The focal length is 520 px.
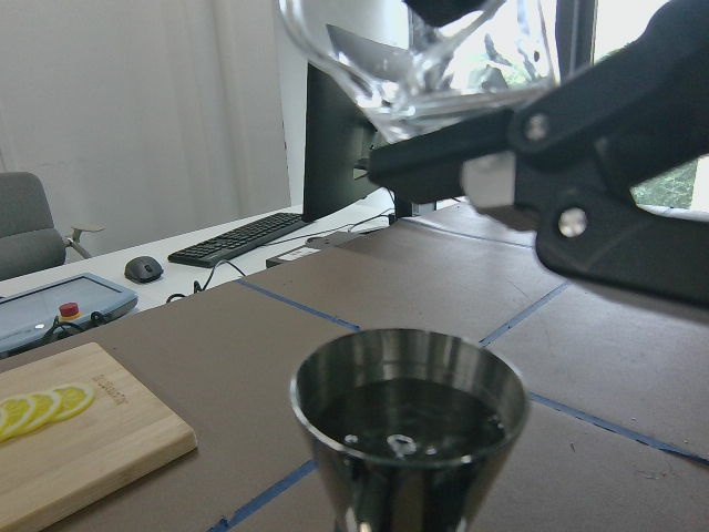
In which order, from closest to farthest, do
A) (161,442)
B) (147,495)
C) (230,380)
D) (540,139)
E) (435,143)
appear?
(540,139) < (435,143) < (147,495) < (161,442) < (230,380)

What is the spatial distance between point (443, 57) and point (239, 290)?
2.206 ft

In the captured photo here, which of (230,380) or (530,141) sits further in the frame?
(230,380)

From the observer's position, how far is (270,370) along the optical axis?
0.534m

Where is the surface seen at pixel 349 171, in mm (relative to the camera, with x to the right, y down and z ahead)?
(-12, -203, 1071)

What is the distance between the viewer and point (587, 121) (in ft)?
0.261

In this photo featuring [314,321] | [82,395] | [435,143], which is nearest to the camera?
[435,143]

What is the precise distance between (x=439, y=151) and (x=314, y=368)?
0.062 m

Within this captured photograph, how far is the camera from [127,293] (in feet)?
3.146

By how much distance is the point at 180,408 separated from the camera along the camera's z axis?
1.576 feet

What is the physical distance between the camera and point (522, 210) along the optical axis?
0.303ft

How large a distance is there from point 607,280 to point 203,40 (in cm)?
266.2

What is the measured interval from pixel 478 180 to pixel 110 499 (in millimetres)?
388

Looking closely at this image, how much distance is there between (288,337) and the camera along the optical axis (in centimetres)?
60.3

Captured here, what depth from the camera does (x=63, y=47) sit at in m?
2.229

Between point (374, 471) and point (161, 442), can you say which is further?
point (161, 442)

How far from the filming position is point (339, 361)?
139 millimetres

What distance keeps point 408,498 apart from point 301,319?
1.818ft

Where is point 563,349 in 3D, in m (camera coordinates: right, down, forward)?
(0.220, 0.086, 0.545)

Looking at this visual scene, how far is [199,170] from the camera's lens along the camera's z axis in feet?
9.033

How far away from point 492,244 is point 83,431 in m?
0.687

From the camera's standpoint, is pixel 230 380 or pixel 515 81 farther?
pixel 230 380

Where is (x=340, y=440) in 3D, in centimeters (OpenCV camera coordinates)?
(-0.4, 4.5, 13.4)
